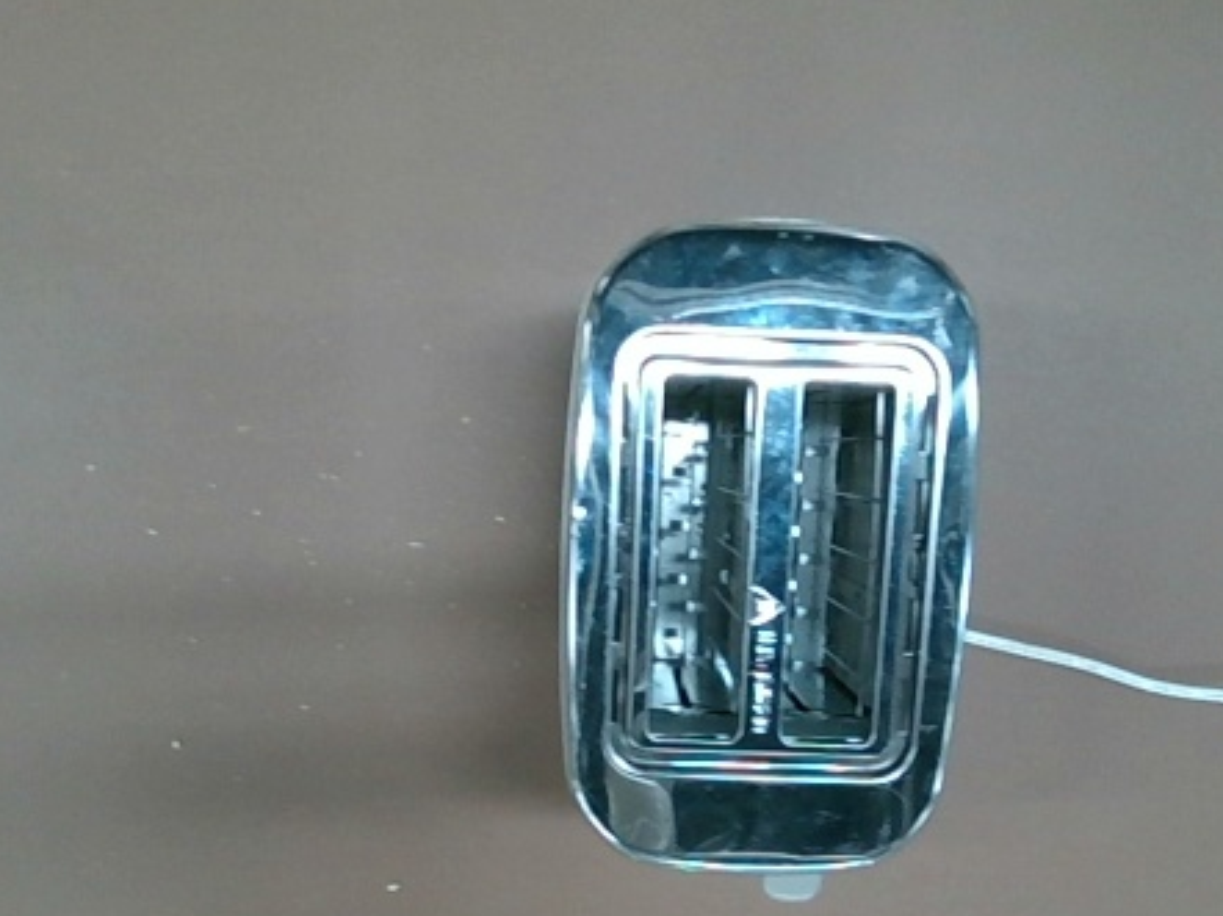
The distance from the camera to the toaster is 16.0in.
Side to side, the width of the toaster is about 6.1in.
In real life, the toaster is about 9.6in long.
